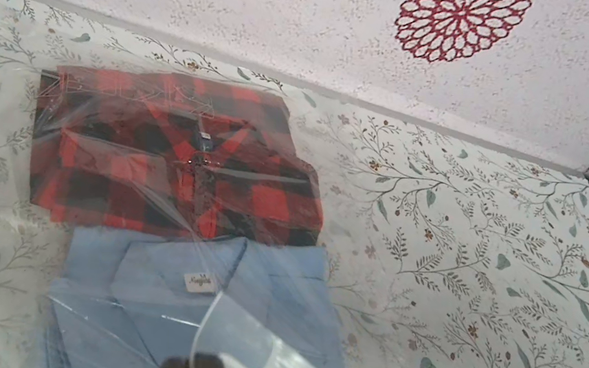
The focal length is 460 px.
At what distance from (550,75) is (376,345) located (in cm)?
49.5

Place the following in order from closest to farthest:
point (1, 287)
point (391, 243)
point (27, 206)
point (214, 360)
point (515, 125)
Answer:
point (214, 360)
point (1, 287)
point (27, 206)
point (391, 243)
point (515, 125)

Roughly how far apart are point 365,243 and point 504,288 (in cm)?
19.8

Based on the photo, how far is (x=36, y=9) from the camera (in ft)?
1.655

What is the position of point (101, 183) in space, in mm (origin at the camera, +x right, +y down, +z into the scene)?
(-194, 0, 436)

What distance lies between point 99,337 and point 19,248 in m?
0.103

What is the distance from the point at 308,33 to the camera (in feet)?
2.124

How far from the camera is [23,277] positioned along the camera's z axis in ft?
1.238

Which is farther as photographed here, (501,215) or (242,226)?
(501,215)

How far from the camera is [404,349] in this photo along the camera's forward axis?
0.542m

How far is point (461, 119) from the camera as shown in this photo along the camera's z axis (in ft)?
2.718

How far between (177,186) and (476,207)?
0.442m

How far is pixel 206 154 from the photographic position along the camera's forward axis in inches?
20.25

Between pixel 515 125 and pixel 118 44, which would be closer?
pixel 118 44

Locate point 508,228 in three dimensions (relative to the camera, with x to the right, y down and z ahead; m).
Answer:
(0.286, 0.052, 0.727)

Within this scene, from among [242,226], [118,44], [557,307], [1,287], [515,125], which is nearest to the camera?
[1,287]

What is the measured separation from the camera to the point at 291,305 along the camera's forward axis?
497mm

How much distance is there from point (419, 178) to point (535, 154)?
12.74 inches

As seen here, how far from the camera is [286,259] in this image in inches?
20.33

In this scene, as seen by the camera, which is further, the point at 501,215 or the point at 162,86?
the point at 501,215

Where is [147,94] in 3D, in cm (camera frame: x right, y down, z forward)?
(-17.4, -9.8, 51.0)

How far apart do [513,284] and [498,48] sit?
303 mm

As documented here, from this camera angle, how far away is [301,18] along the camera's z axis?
2.051ft
